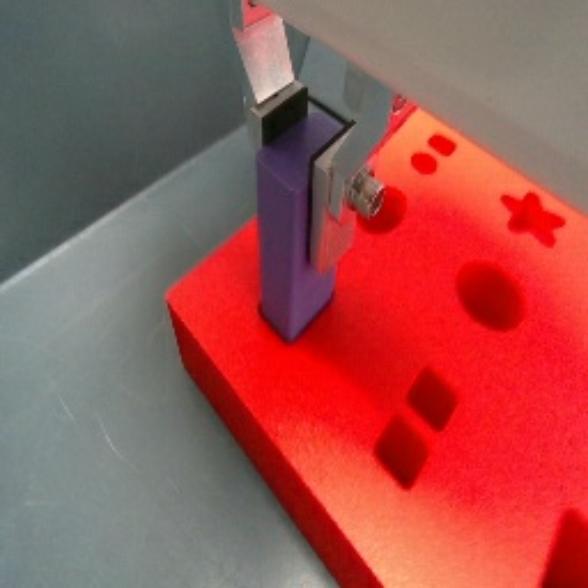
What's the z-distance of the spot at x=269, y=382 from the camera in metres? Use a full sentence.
The range from the camera to the spot at x=269, y=382 is 0.158 m.

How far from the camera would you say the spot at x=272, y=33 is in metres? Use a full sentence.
The camera is separated from the spot at x=272, y=33 by 0.125 m.

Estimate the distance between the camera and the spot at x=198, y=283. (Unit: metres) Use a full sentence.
From the look of it, the spot at x=198, y=283 is 0.184 m from the camera.

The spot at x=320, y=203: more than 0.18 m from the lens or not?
No

